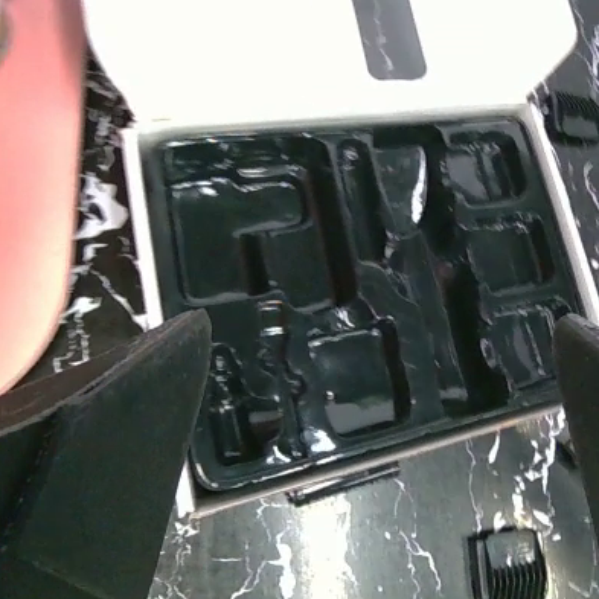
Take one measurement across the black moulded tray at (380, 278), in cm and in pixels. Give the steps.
Physical size: about 19.9 cm
Edge pixels: (338, 127), (399, 453)
Apparent size = sqrt((399 - 338)^2 + (453 - 127)^2) = 332 px
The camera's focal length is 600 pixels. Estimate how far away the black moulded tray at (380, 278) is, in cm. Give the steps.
Distance = focal length * physical size / apparent size = 600 * 19.9 / 332 = 36.0 cm
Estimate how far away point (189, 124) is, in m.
0.34
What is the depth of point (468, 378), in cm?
36.0
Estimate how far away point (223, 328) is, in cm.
31.9
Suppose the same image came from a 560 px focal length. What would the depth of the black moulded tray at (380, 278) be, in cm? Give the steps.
Distance = focal length * physical size / apparent size = 560 * 19.9 / 332 = 33.6 cm
